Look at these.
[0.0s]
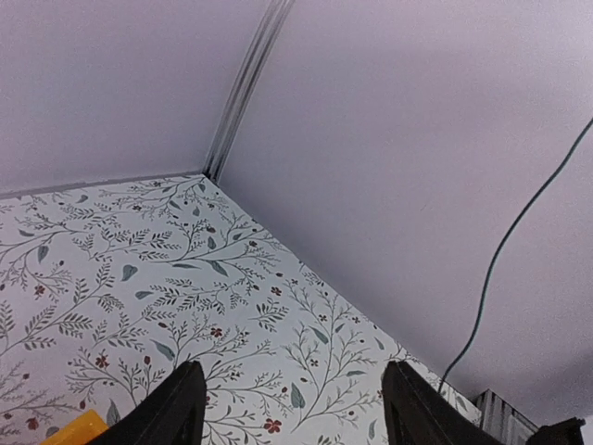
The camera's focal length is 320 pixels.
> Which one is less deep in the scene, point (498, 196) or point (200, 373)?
point (200, 373)
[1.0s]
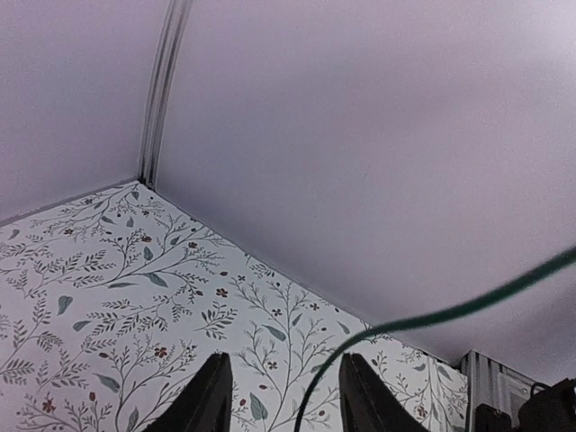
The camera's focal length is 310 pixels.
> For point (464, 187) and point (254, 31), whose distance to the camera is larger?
point (254, 31)
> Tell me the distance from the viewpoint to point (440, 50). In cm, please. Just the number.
32.8
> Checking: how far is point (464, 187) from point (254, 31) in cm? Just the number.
39.6
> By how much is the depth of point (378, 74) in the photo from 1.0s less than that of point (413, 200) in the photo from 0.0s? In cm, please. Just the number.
10.2
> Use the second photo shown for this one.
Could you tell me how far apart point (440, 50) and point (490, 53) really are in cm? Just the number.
6.9
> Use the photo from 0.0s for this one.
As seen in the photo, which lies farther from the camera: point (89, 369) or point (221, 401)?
point (221, 401)
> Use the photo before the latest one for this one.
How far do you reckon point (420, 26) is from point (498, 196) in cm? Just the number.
29.0
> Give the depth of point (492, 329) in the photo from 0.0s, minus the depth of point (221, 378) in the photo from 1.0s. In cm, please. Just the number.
34.6
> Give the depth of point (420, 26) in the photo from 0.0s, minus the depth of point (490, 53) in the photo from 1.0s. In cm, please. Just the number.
11.4
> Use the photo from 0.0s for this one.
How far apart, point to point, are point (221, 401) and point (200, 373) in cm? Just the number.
22.9
